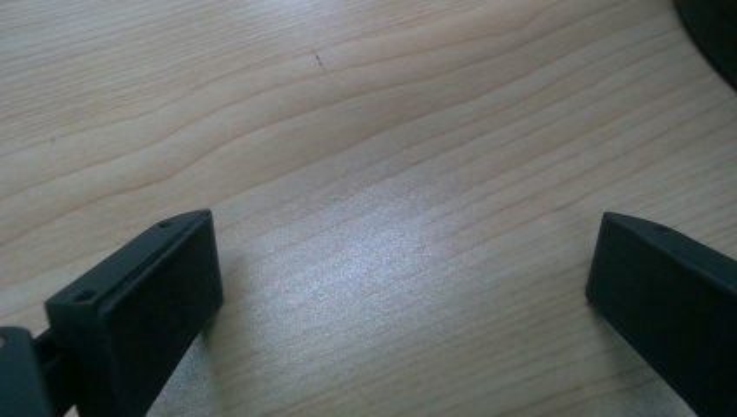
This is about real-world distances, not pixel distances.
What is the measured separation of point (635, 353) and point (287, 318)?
9.0cm

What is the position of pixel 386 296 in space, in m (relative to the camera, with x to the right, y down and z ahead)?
(0.005, 0.024, 0.102)

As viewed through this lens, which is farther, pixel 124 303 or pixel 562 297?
pixel 562 297

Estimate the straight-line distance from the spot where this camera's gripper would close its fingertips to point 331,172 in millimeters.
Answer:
28

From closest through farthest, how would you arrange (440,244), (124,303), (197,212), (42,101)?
(124,303)
(197,212)
(440,244)
(42,101)

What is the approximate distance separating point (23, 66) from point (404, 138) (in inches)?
5.47

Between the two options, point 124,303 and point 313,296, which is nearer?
point 124,303

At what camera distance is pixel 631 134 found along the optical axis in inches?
4.83

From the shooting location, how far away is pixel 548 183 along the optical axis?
0.12 meters

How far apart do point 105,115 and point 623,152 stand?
17.1 cm

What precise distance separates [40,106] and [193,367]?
0.11 m

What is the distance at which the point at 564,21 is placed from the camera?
0.14 meters

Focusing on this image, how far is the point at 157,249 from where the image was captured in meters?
0.07

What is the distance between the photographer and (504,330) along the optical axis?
98 millimetres

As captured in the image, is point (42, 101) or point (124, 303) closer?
point (124, 303)

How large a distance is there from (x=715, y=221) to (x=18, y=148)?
0.22 m

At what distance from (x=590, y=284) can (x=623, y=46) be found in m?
0.10

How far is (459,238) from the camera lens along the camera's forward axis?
108mm

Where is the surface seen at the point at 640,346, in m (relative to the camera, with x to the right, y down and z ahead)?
(0.054, 0.027, 0.074)

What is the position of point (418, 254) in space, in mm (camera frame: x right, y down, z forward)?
(14, 13, 107)

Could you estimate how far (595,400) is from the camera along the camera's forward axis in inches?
3.61

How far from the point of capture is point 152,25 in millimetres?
143

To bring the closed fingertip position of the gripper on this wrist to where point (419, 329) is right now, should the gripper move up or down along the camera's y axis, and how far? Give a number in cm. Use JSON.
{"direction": "down", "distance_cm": 2.4}

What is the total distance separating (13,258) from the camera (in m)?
0.11

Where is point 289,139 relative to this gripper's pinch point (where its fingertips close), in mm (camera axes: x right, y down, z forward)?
(-35, -30, 8)

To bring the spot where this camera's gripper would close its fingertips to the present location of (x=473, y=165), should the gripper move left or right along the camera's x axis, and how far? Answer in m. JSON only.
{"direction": "right", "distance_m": 0.023}

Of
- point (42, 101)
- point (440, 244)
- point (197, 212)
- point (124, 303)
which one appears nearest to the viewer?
point (124, 303)
